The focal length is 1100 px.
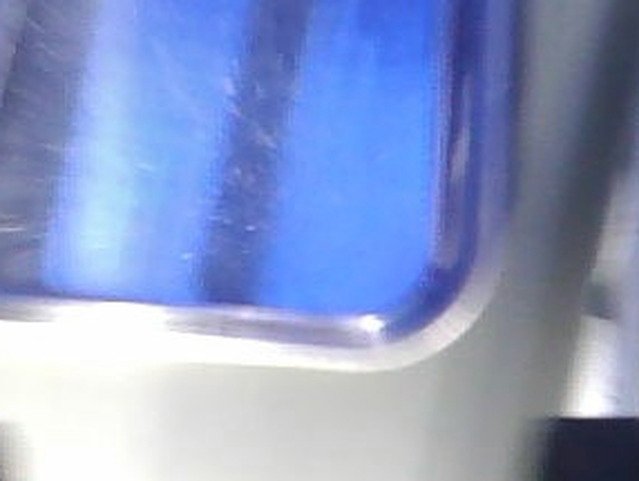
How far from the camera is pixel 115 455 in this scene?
0.254 meters

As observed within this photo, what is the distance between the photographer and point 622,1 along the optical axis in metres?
0.240

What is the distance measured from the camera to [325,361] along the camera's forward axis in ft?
0.780

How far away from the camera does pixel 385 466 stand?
0.223 m

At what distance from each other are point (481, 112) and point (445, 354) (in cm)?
5.5

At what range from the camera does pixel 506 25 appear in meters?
0.251

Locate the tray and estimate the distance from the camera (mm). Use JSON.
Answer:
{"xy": [304, 479], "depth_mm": 226}

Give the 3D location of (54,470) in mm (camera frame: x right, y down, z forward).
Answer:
(-62, 54, 260)

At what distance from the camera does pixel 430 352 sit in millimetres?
253

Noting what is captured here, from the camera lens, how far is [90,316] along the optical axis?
0.236 meters

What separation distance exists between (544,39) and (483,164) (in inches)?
1.27

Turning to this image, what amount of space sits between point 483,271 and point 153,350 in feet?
0.240

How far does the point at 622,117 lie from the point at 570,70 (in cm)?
1.6

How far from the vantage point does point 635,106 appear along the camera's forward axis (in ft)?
0.777

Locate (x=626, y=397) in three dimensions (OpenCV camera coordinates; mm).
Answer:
(69, 35, 256)
